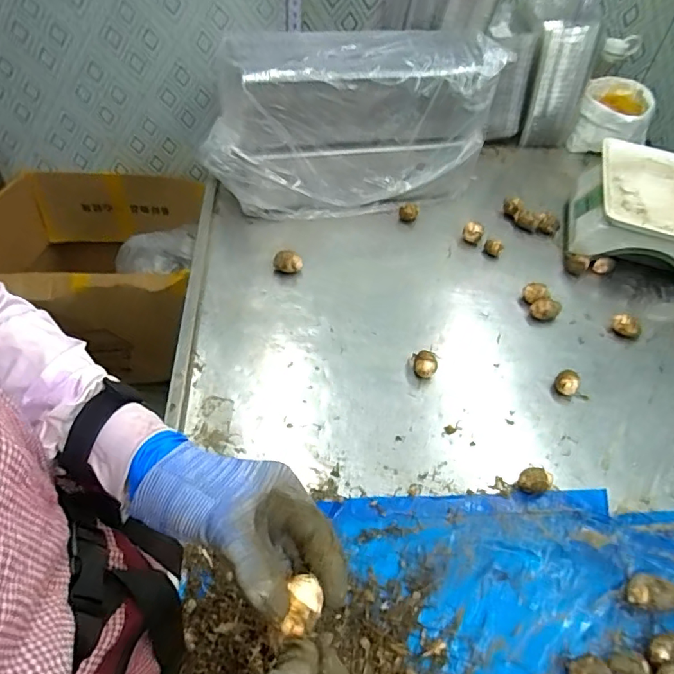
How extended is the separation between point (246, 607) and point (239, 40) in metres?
0.839

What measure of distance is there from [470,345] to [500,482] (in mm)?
233

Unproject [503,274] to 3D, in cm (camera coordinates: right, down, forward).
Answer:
(30.1, -11.3, 92.0)

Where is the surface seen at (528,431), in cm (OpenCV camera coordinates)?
(27.1, 13.4, 71.3)

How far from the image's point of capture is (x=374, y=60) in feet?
2.743

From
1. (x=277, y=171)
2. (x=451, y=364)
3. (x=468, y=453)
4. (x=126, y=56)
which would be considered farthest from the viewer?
(x=126, y=56)

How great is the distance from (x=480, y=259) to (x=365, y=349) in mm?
317

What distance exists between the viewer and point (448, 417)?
719 mm

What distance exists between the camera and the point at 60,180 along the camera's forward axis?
148.7 cm

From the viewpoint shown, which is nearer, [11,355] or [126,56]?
[11,355]

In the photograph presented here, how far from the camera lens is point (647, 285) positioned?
36.90 inches

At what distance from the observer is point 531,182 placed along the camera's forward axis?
1.168 meters

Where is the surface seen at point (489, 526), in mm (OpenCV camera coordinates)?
(188, 234, 618)

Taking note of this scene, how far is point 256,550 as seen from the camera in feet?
0.997

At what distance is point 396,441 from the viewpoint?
684 millimetres

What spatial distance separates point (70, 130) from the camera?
140.3 cm

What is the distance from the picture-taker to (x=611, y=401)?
757mm

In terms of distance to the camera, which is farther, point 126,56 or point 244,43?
point 126,56

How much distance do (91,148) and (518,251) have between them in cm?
120.7

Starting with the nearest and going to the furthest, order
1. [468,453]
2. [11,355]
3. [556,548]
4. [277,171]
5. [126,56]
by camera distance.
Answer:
[11,355]
[556,548]
[468,453]
[277,171]
[126,56]

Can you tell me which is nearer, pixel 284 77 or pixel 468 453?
pixel 468 453

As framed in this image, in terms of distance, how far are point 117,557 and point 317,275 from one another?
600 millimetres

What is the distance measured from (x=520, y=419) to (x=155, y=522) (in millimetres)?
551
